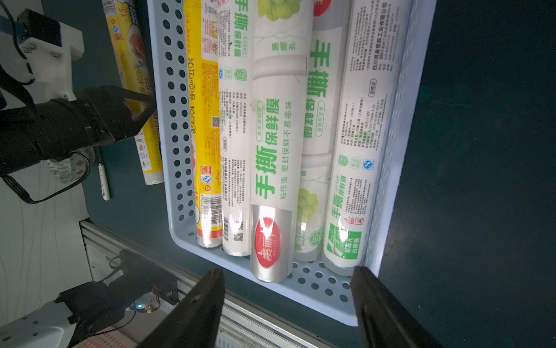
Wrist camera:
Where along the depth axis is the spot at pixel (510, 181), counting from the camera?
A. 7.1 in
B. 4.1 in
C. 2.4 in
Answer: A
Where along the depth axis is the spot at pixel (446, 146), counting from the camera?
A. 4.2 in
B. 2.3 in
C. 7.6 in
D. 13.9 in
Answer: C
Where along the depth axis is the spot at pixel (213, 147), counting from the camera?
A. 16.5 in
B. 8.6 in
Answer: B
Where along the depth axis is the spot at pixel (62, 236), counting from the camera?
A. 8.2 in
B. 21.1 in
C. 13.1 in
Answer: B
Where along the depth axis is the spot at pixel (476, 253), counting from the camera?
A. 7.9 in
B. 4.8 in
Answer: A
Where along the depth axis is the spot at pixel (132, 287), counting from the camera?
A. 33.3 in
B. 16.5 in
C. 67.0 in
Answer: B
